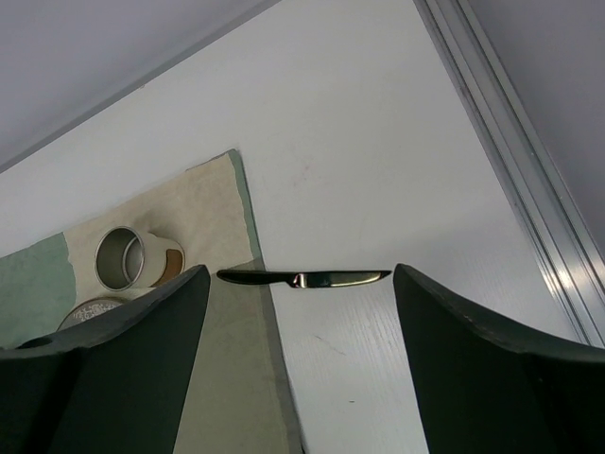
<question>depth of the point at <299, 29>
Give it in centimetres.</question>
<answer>49.4 cm</answer>
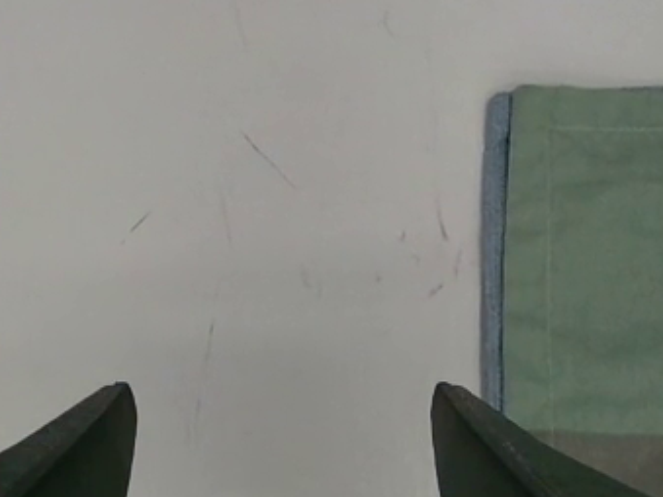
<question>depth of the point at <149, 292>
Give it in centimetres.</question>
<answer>40.0 cm</answer>
